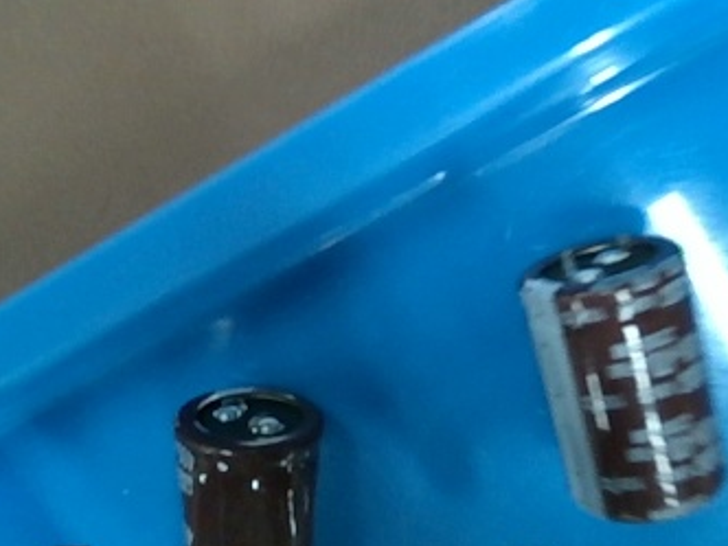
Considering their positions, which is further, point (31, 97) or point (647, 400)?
point (31, 97)

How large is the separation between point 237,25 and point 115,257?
0.052 metres

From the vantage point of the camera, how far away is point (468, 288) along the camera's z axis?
17.1cm

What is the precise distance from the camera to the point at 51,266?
181 millimetres

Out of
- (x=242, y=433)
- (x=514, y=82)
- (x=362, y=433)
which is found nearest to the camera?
(x=514, y=82)

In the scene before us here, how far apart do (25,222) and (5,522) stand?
0.072 m

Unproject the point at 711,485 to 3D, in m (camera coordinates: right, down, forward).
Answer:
(0.063, 0.038, 0.152)

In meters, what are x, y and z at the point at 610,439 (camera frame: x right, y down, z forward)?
(0.043, 0.029, 0.150)

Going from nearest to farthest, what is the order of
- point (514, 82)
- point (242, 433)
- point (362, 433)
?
point (514, 82) < point (242, 433) < point (362, 433)

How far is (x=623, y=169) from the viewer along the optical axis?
0.162 meters

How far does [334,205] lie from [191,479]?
0.060 meters

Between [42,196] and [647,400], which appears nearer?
[647,400]

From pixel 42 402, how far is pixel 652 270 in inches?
5.15

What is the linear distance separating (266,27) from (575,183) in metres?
0.066

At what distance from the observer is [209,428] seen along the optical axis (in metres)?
0.162

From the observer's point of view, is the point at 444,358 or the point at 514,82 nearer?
the point at 514,82

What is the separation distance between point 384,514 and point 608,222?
0.079 meters

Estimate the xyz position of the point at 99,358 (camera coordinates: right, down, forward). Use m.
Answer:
(-0.057, 0.018, 0.181)

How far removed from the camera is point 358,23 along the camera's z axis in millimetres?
162

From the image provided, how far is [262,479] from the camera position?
0.157m

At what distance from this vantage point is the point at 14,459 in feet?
0.629

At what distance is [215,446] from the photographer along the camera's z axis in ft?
0.513

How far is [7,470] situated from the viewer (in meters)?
0.193
